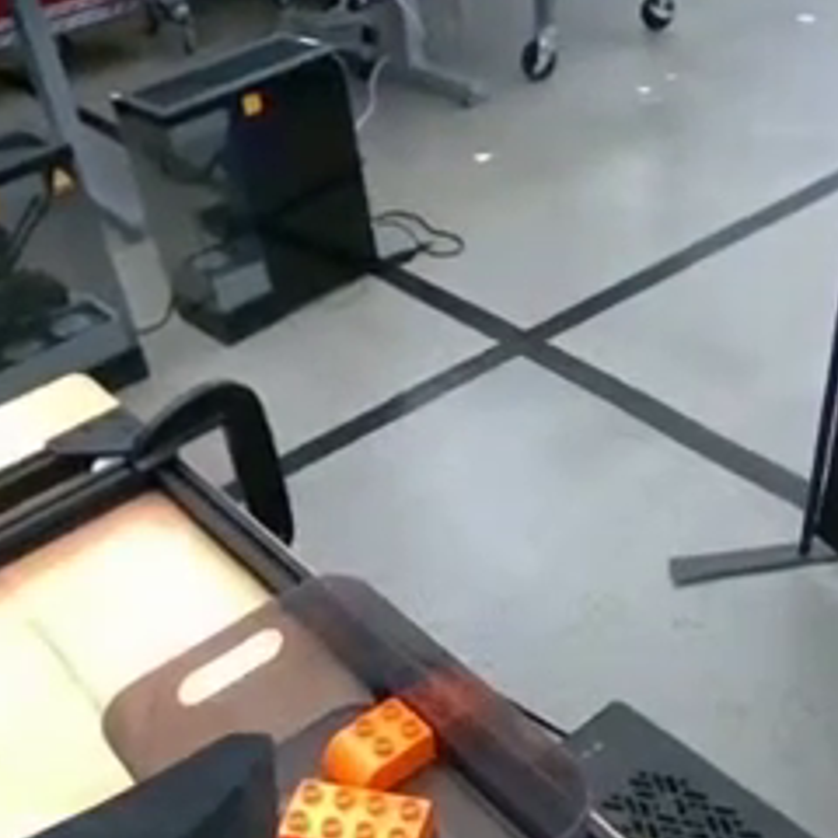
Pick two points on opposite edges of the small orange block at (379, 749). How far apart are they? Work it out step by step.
Real span ≈ 5.0 cm
Opposite edges: (333, 781), (420, 722)
Span in the image = √((420 - 333)² + (781 - 722)²) = 105 px
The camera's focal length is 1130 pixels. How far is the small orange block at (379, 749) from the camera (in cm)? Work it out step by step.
Distance from the camera = focal length · real span / span in the image = 1130 · 5.0 / 105 = 53.8 cm
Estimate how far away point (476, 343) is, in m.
2.426
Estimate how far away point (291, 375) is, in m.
2.414
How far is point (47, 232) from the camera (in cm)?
229.4
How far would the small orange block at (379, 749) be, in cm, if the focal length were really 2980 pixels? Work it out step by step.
Distance from the camera = focal length · real span / span in the image = 2980 · 5.0 / 105 = 141.9 cm
